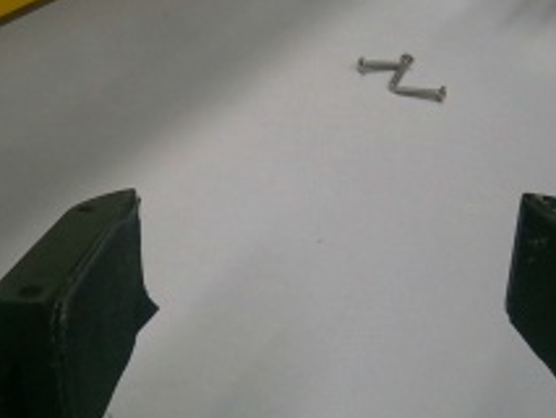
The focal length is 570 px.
How far away from the viewer does the screws @ (424, 92) sit?
=> 10.7 in
Estimate depth: point (554, 147).
=> 10.7 in
Estimate the camera's range to point (186, 385).
=> 6.5 in
How far is point (189, 262) from where the picture was taken?
=> 7.5 in
closest to cam between point (481, 286) and point (92, 58)?
=> point (481, 286)
Say the depth of point (392, 173).
=> 9.4 in
Give me the range from the camera to point (497, 273).
=> 8.5 in
How far is it from point (481, 286) over to the screws @ (424, 92)?
=> 4.1 in
